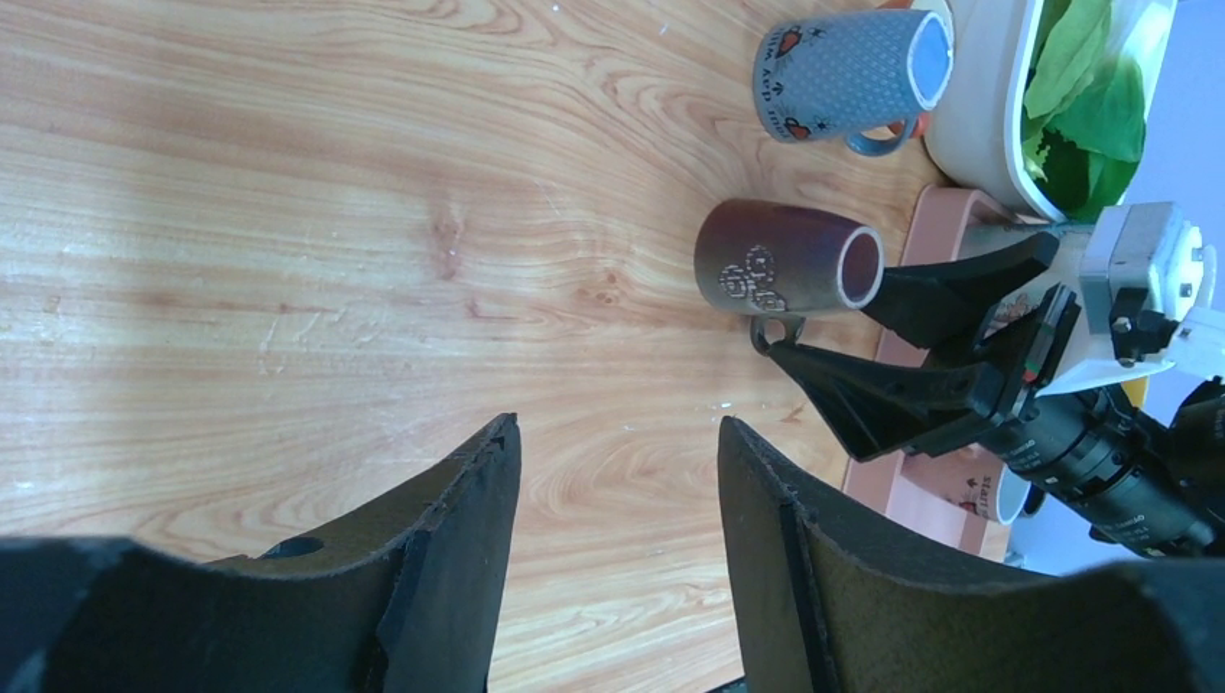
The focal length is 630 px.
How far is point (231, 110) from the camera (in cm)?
21.2
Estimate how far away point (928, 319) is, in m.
0.353
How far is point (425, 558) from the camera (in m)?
0.074
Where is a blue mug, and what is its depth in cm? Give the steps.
Position in the image: (853, 68)
Endpoints: (753, 83), (946, 83)
Apparent span = 946 - 753 = 193 px
True span ≈ 10.2 cm
Distance = focal length × true span / apparent span = 630 × 10.2 / 193 = 33.3 cm
